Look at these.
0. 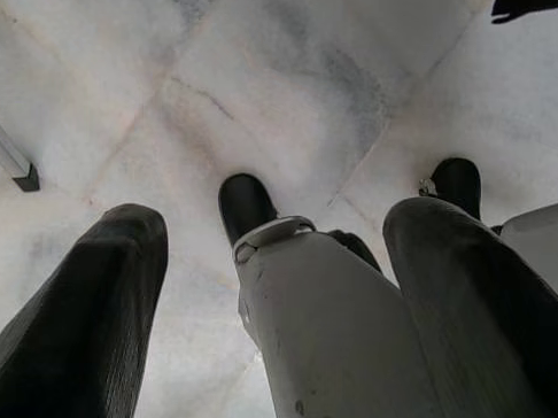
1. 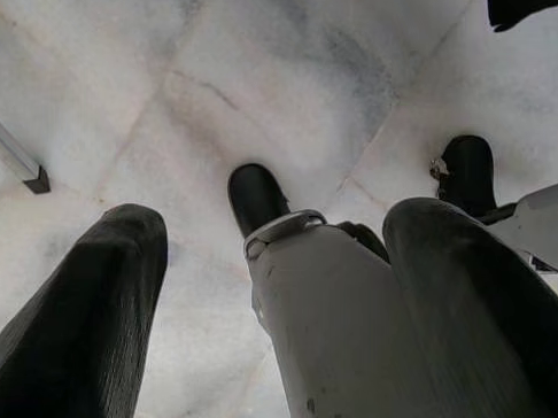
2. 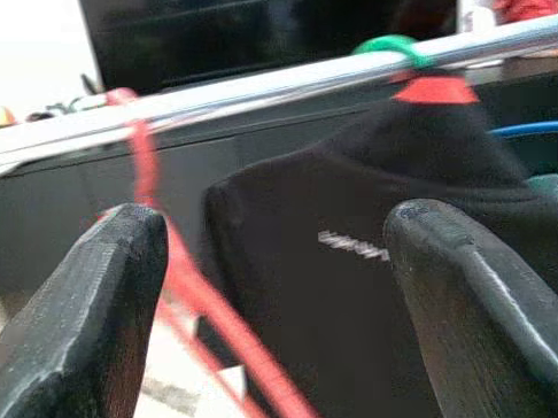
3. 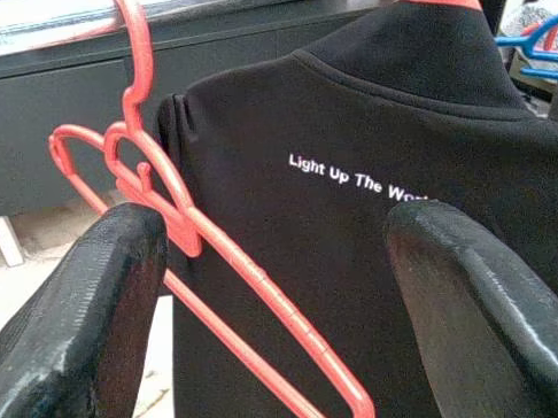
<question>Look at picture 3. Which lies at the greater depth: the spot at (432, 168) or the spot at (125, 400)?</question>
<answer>Looking at the spot at (432, 168) and the spot at (125, 400), the one further back is the spot at (432, 168).</answer>
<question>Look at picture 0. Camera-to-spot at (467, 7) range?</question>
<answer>Seen from the camera, the spot at (467, 7) lies at a depth of 636 millimeters.</answer>
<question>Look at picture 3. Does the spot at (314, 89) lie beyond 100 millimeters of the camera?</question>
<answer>yes</answer>
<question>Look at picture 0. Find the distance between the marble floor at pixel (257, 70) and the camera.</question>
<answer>Seen from the camera, the marble floor at pixel (257, 70) lies at a depth of 614 millimeters.</answer>
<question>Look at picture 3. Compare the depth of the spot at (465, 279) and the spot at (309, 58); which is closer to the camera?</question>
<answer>When the spot at (465, 279) and the spot at (309, 58) are compared by distance to the camera, the closer is the spot at (465, 279).</answer>
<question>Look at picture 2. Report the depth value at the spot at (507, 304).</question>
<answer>In camera coordinates, the spot at (507, 304) has a depth of 66 millimeters.</answer>
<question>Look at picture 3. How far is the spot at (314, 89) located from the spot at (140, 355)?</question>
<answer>In the real scene, the spot at (314, 89) and the spot at (140, 355) are separated by 244 millimeters, point to point.</answer>
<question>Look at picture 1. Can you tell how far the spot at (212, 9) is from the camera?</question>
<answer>From where the picture was taken, the spot at (212, 9) is about 590 millimeters away.</answer>
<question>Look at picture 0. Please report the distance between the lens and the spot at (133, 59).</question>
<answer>The camera sees the spot at (133, 59) at a depth of 592 millimeters.</answer>
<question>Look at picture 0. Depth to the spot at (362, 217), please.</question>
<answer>Relative to the camera, the spot at (362, 217) sits at a depth of 659 millimeters.</answer>
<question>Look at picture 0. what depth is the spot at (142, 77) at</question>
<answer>The distance between the camera and the spot at (142, 77) comes out to 597 millimeters.</answer>
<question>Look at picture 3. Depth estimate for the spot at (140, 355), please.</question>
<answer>In camera coordinates, the spot at (140, 355) has a depth of 82 millimeters.</answer>
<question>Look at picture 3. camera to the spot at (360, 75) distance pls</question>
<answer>Measured from the camera, the spot at (360, 75) is 279 millimeters away.</answer>
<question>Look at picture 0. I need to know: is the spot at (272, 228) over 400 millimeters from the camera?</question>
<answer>no</answer>
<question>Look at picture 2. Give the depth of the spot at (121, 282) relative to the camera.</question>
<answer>The spot at (121, 282) sits 68 millimeters from the camera.</answer>
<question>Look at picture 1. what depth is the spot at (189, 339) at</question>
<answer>In camera coordinates, the spot at (189, 339) has a depth of 652 millimeters.</answer>
